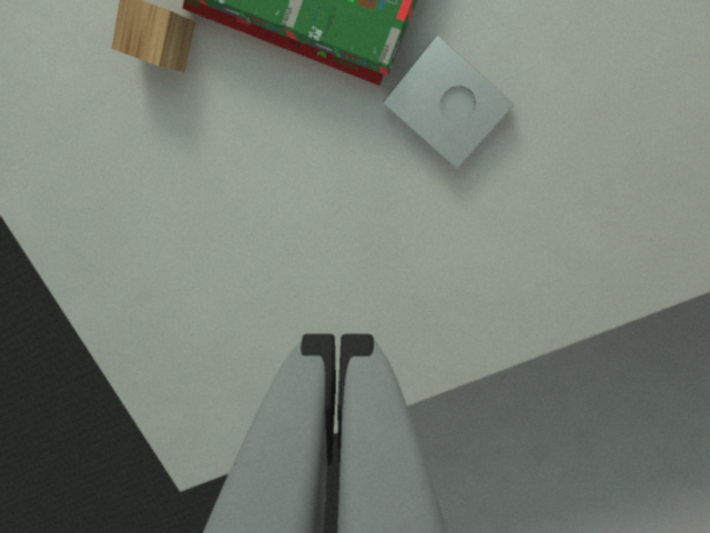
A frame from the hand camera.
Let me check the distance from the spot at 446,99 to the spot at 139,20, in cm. roughly 19.6 cm
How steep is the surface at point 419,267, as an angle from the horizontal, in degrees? roughly 0°
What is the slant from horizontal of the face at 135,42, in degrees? roughly 0°
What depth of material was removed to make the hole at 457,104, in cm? roughly 0.5 cm
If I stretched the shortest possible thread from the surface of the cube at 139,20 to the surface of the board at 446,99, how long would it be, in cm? roughly 13.9 cm
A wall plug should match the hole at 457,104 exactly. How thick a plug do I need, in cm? roughly 2.2 cm
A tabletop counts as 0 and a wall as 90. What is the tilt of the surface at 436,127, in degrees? roughly 0°
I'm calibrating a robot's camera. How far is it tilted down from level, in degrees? roughly 72°
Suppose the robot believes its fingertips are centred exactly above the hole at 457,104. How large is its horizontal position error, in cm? roughly 6.7 cm
